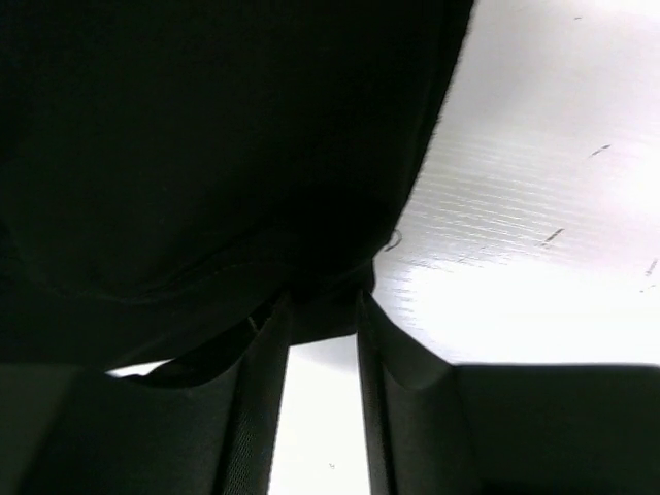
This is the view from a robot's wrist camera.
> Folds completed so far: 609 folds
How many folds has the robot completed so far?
609 folds
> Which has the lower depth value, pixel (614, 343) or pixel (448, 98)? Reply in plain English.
Pixel (448, 98) is nearer.
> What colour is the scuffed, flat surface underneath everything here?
White
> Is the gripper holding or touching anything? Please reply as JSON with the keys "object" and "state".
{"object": "black fabric", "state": "fingertips at its edge, firm grip not clear"}
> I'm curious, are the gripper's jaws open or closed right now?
Partly open
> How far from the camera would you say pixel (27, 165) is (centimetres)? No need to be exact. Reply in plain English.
15 cm, roughly.
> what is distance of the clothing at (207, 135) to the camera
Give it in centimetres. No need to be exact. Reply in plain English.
The clothing at (207, 135) sits about 14 cm away.
